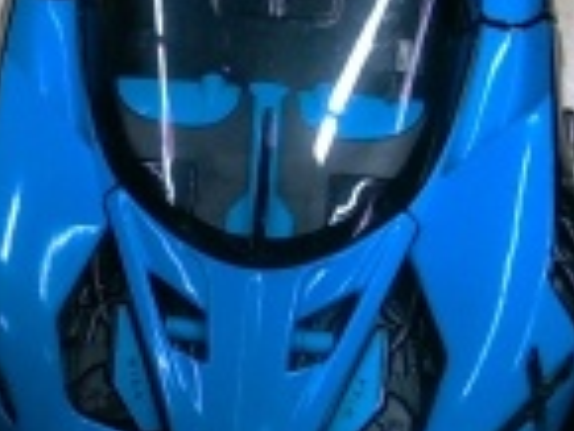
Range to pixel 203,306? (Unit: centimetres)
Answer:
roughly 7.6 cm
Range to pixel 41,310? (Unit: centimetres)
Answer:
roughly 7.7 cm
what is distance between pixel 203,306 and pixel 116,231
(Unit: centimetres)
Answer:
roughly 1.1 cm
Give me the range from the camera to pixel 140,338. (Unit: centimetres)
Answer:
roughly 7.6 cm
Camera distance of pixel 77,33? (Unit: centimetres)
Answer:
roughly 8.4 cm
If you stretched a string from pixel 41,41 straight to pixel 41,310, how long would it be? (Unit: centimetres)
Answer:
roughly 2.7 cm
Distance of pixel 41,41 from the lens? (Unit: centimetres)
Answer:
roughly 8.3 cm
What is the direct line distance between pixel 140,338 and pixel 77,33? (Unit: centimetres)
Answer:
roughly 3.1 cm
